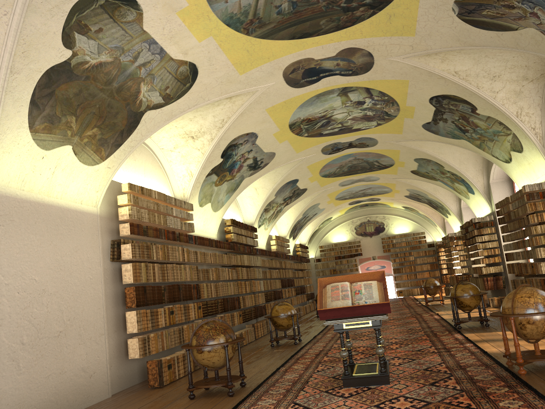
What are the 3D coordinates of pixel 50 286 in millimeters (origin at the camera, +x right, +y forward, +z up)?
(-4197, 8912, -1365)

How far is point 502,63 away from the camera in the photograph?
11.9 metres

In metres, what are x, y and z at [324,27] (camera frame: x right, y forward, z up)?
(1.18, 10.59, 4.18)

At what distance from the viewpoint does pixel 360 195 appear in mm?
32975

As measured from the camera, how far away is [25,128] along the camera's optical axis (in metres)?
8.26

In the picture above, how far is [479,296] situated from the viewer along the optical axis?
14315 millimetres

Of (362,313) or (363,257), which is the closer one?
(362,313)

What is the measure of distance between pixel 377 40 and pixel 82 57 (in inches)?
263

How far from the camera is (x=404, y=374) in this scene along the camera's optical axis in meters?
8.83

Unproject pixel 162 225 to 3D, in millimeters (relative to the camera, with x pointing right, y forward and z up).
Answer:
(-2967, 12741, -313)

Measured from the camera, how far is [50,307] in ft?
29.0

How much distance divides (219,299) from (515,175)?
35.6ft

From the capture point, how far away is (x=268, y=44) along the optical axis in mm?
10860

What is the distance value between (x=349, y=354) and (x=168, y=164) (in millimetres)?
8413

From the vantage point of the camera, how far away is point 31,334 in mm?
8270

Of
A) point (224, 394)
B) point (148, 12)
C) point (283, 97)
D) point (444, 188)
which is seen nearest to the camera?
point (148, 12)

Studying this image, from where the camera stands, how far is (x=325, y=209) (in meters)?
33.8

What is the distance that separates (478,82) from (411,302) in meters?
18.7

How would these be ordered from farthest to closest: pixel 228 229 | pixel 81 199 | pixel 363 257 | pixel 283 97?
1. pixel 363 257
2. pixel 228 229
3. pixel 283 97
4. pixel 81 199

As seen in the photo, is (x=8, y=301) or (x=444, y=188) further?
(x=444, y=188)

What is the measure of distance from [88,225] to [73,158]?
154cm

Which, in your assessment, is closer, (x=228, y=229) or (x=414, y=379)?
(x=414, y=379)

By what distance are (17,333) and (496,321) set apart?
1357cm
